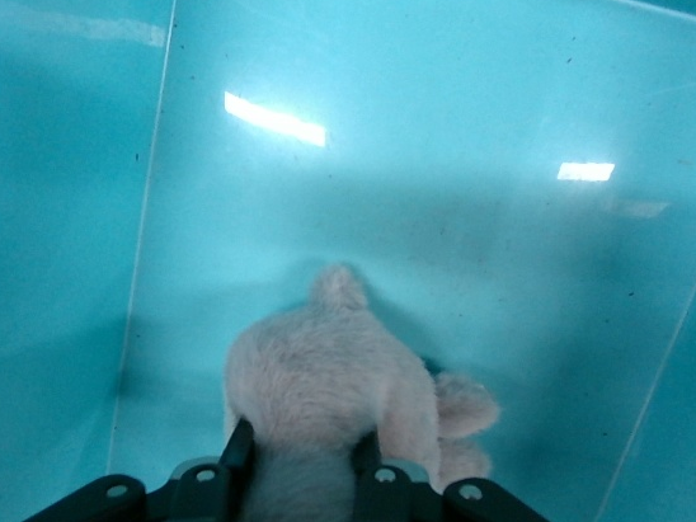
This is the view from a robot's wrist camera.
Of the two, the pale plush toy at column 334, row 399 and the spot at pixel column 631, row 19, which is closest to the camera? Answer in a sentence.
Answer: Out of the pale plush toy at column 334, row 399 and the spot at pixel column 631, row 19, closest to the camera is the pale plush toy at column 334, row 399.
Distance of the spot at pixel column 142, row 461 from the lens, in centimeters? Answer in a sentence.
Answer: From the viewpoint of this photo, the spot at pixel column 142, row 461 is 21.2cm away.
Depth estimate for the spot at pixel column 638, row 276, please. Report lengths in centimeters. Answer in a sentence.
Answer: Measured from the camera, the spot at pixel column 638, row 276 is 19.5cm away.
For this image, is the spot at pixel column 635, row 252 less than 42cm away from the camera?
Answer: yes
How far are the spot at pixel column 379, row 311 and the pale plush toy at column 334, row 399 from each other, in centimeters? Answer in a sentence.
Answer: The spot at pixel column 379, row 311 and the pale plush toy at column 334, row 399 are 6.2cm apart.
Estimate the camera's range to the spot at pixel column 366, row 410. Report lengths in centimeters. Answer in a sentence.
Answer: The distance from the camera to the spot at pixel column 366, row 410 is 14.3cm.
